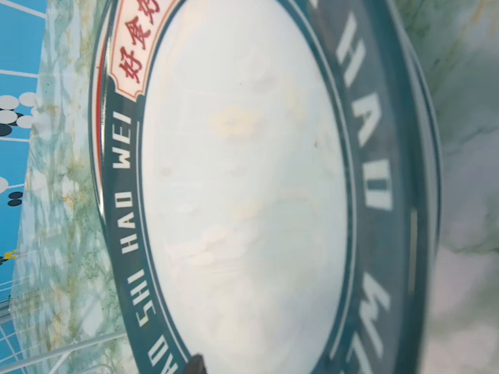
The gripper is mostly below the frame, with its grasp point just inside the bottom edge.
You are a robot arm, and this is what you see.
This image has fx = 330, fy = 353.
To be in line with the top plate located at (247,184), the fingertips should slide 1.0 cm to the left.
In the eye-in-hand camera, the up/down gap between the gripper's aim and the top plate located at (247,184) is 2.5 cm up.
